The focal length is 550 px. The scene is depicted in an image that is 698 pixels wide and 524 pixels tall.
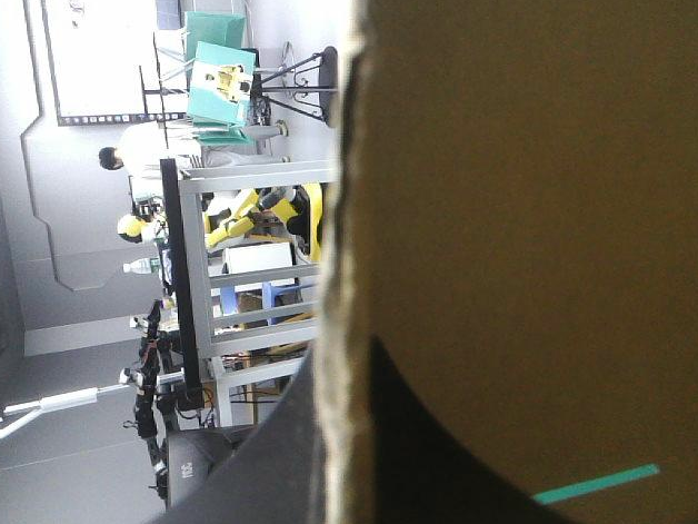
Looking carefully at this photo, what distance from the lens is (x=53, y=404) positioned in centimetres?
254.8

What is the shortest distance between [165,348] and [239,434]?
1.031m

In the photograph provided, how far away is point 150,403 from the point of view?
2253mm

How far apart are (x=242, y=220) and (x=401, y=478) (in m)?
4.561

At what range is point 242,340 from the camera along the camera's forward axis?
2.214 meters

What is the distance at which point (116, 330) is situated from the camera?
277.79 inches

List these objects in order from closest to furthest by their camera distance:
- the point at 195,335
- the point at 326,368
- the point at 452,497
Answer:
the point at 452,497
the point at 326,368
the point at 195,335

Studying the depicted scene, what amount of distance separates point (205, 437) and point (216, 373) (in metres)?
0.445

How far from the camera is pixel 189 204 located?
199.9 cm

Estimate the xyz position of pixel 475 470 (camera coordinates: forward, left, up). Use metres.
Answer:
(0.072, -0.016, -0.026)

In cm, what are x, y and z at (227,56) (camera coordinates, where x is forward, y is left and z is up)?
(387.4, 87.2, 147.6)

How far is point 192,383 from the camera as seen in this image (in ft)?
7.107

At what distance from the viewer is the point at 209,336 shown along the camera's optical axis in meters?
2.158

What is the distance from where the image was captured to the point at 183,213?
1995 millimetres

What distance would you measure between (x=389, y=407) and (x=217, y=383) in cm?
229.1

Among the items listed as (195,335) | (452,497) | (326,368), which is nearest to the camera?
(452,497)

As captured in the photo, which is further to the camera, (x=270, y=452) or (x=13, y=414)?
(x=13, y=414)

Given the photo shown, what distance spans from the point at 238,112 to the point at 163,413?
2.442 m

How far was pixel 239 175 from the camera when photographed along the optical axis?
201.8 centimetres

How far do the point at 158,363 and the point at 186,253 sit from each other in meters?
0.650

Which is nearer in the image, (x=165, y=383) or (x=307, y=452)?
(x=307, y=452)

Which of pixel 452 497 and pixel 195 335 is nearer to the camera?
pixel 452 497

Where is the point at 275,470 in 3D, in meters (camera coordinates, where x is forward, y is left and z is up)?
(0.071, 0.009, -0.026)
